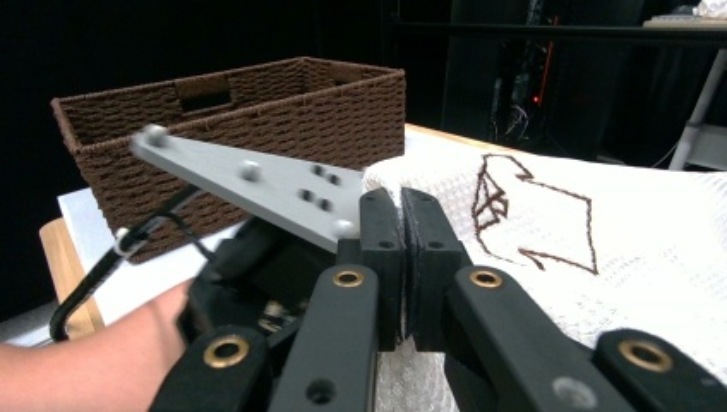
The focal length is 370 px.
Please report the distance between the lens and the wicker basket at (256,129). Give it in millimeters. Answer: Roughly 389 millimeters
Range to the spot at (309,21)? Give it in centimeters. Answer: Roughly 126.0 centimeters
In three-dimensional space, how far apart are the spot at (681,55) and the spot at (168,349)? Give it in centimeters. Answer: Roughly 174.2 centimeters
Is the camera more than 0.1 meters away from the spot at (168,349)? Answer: Yes
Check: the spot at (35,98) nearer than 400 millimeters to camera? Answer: No
